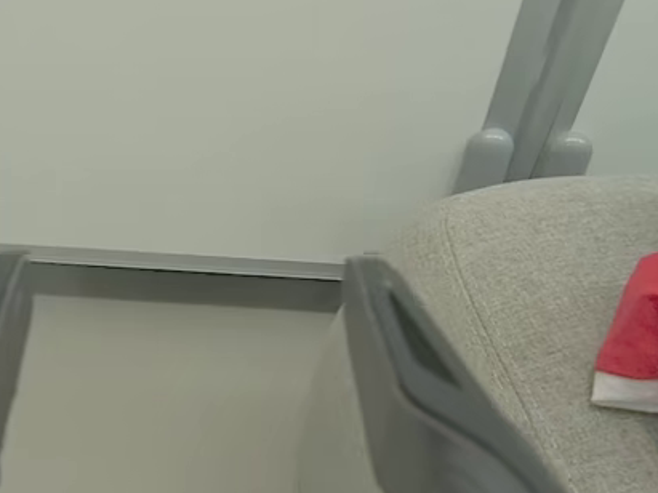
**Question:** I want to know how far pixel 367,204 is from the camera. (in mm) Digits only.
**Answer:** 752

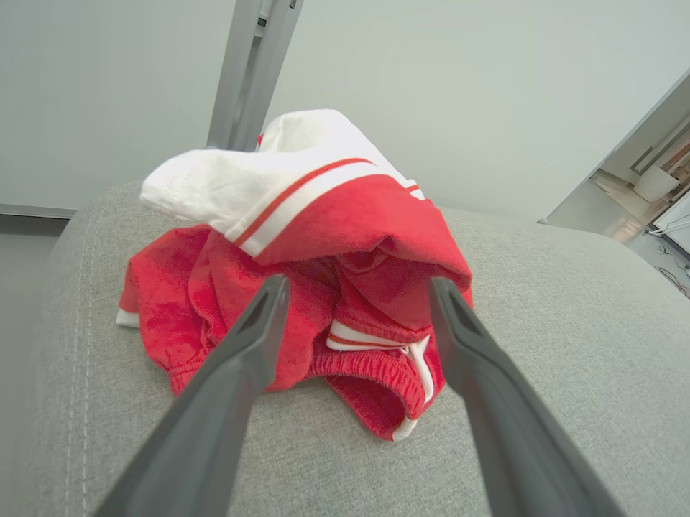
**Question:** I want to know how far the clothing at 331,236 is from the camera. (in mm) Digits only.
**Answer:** 140

